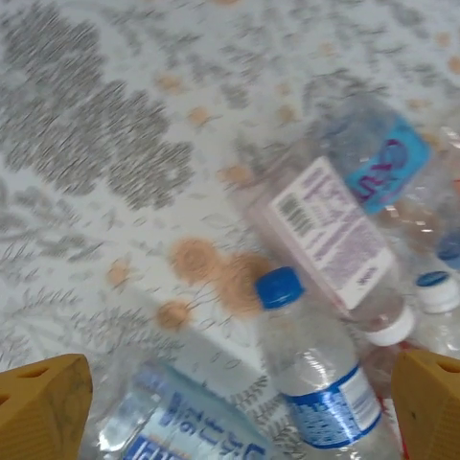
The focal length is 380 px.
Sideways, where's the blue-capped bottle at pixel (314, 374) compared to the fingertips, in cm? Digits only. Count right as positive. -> 4.7
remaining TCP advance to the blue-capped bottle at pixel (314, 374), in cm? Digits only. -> 10.4
